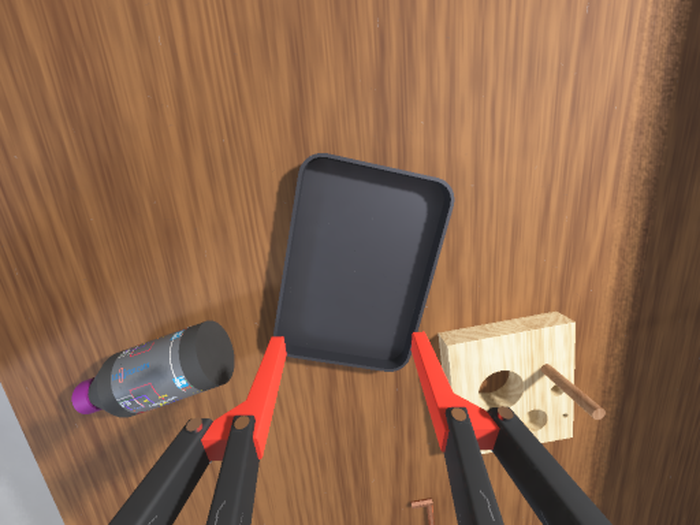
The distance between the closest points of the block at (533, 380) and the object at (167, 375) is 203 mm.
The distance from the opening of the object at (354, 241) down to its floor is 16 mm.
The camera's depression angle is 75°.
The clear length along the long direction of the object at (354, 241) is 181 mm.
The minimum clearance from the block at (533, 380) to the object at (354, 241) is 29 mm.
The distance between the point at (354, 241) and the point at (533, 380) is 226 mm.
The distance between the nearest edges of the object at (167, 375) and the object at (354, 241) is 46 mm.
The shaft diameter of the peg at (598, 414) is 11 mm.
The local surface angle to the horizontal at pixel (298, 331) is 0°.
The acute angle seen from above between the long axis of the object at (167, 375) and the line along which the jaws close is 18°.
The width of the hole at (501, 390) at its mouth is 46 mm.
